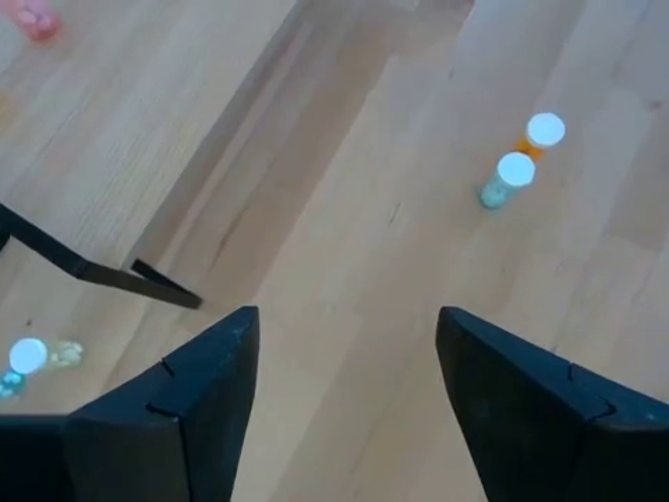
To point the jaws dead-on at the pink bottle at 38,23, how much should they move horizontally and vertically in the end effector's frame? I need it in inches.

7.1 inches to the left, then 3.9 inches up

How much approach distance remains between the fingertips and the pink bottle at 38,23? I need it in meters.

approx. 0.222 meters

